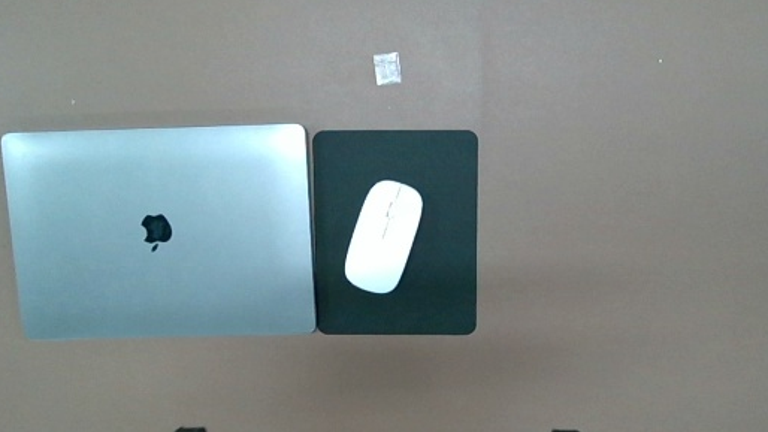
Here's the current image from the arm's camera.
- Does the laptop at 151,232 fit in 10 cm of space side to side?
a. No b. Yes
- a.
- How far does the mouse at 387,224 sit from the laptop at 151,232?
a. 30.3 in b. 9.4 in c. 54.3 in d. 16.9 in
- b.
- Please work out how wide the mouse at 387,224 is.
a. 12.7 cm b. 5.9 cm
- b.
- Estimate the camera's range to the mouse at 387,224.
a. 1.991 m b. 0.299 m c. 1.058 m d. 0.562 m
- d.
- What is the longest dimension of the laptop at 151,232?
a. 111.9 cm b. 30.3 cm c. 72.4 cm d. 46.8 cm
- b.
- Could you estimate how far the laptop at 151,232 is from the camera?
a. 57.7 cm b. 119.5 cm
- a.
